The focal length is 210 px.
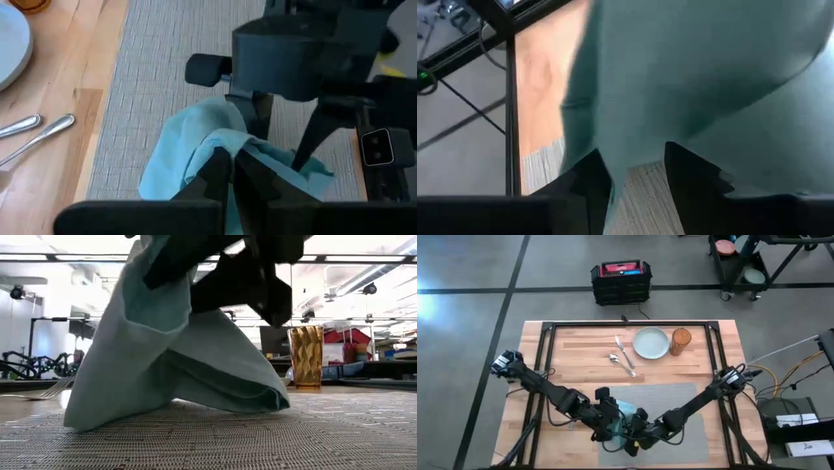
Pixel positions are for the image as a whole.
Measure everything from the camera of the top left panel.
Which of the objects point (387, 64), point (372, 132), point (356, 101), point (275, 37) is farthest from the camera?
point (387, 64)

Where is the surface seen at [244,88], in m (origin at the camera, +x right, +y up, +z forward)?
(0.021, 0.019, 0.127)

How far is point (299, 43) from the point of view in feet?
0.335

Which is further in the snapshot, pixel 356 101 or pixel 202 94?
pixel 202 94

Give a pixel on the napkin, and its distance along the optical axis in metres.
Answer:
[229, 145], 0.101 metres

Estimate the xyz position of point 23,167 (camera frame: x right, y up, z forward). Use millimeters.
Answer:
(-260, -66, 291)

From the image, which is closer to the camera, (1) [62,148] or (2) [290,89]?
(2) [290,89]

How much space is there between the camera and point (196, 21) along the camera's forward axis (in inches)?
14.71

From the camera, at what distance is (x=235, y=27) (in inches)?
14.46

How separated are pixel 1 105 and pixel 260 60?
40.6cm

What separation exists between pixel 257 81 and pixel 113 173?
0.248 meters

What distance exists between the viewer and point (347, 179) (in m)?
0.282

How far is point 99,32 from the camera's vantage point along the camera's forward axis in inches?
14.48

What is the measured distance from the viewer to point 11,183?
0.931 ft

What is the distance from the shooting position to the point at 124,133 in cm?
30.5

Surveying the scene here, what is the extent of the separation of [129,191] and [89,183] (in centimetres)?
5.7

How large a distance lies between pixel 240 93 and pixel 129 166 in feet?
0.641

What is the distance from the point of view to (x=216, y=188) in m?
0.064
